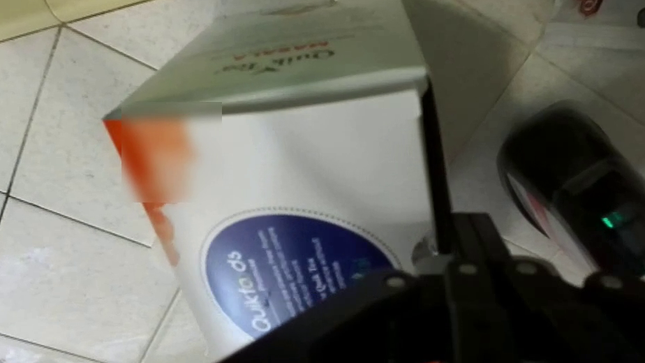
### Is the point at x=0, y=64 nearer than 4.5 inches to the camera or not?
no

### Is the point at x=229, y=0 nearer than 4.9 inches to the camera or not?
no

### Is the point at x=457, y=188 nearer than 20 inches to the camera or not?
yes

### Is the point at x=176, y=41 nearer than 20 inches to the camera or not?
yes

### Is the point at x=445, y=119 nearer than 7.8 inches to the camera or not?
no

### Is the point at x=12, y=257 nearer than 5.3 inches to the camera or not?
no

